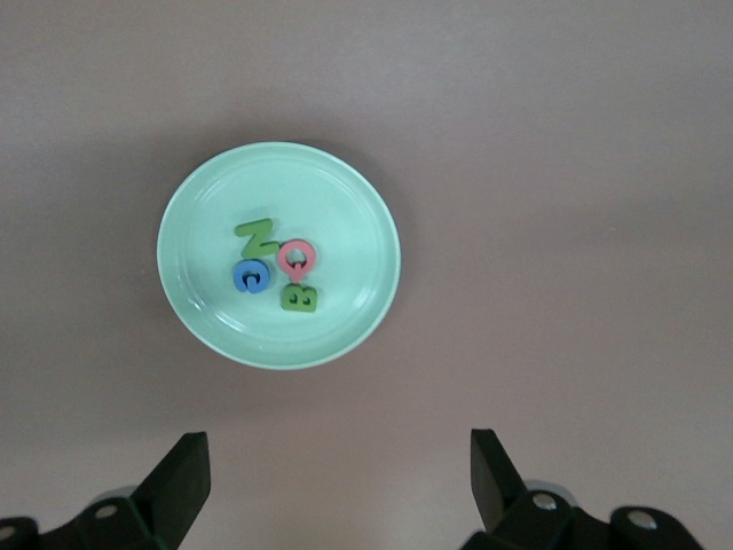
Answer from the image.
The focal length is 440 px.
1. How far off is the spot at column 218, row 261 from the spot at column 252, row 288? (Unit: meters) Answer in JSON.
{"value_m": 0.037}
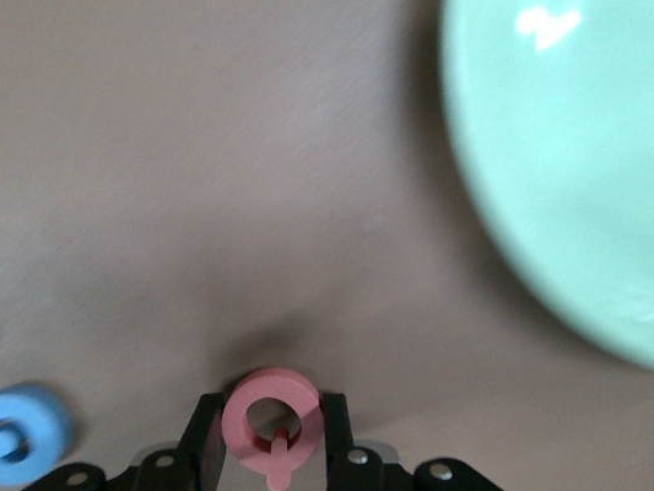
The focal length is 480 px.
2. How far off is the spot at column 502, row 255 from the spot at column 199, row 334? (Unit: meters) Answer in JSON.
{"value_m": 0.104}
